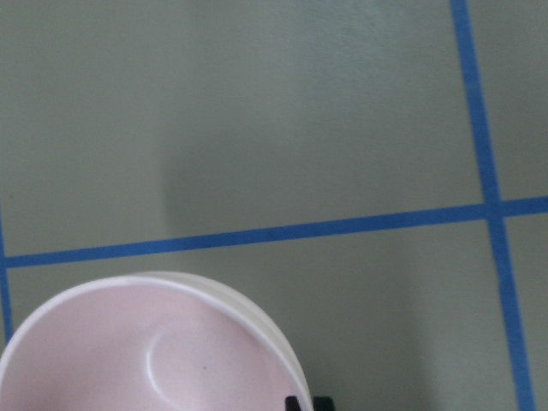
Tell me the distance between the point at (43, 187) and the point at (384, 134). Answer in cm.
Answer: About 29.1 centimeters
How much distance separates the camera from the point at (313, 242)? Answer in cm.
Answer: About 28.4 centimeters
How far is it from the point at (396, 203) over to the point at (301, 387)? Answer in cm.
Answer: About 14.7 centimeters
